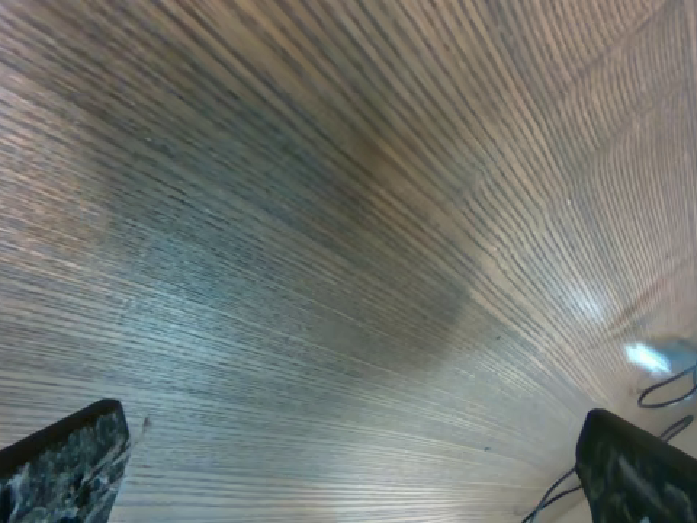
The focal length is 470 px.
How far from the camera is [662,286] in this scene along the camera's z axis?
27.8cm

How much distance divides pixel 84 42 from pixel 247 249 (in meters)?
0.056

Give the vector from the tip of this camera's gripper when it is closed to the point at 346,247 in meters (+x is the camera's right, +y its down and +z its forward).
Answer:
(-0.002, -0.038, 0.040)

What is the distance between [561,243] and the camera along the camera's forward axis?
7.41 inches

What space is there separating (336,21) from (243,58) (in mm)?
20

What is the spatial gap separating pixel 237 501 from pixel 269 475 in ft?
0.064

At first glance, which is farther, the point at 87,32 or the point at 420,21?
the point at 420,21

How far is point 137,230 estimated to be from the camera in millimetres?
103

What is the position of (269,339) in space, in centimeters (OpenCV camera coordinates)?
(-2.4, 2.4, 14.7)

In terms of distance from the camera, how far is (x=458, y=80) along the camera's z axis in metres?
0.114

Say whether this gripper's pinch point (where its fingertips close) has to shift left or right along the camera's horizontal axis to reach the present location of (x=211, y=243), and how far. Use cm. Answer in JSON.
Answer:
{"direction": "left", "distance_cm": 3.4}

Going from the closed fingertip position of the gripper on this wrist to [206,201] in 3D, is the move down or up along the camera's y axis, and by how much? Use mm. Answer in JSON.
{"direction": "up", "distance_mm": 47}

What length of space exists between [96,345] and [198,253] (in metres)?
0.036

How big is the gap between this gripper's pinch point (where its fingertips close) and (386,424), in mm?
142

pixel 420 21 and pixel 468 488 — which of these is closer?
pixel 420 21

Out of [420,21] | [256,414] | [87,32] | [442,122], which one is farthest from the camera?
[256,414]

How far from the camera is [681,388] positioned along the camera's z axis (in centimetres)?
53.7

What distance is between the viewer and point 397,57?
10.3cm

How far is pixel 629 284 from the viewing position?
25.0cm

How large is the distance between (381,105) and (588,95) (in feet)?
0.235

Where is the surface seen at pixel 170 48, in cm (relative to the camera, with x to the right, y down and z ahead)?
(-3.1, -3.7, 8.3)

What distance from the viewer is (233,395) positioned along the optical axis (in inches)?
6.21

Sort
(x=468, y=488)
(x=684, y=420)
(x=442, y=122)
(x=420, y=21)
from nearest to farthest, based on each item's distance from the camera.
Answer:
(x=420, y=21)
(x=442, y=122)
(x=468, y=488)
(x=684, y=420)

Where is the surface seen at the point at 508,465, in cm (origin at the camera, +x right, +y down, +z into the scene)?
(13.8, 17.6, 40.0)

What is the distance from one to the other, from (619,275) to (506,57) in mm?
167

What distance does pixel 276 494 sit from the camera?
226 mm

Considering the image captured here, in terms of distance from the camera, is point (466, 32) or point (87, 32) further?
point (466, 32)
